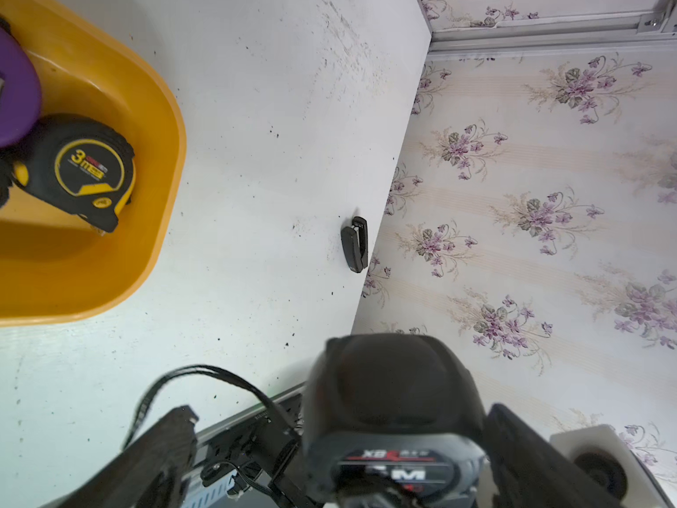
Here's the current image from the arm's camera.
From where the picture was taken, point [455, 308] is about 0.666 metres away.
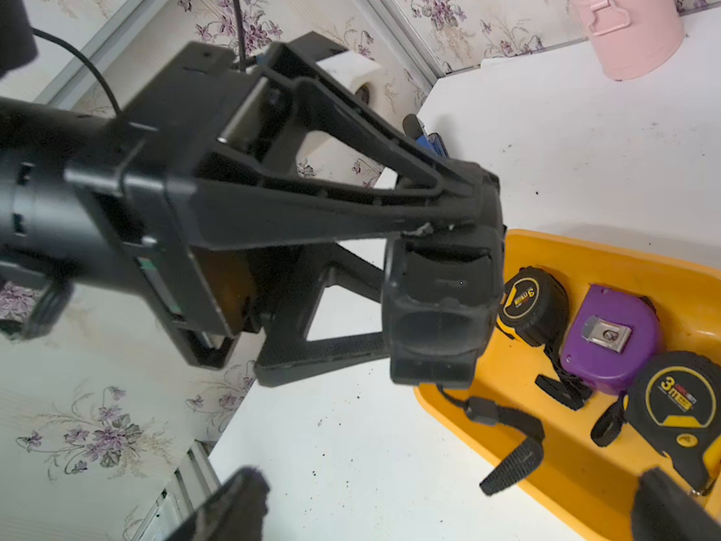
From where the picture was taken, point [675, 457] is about 0.228 metres away.
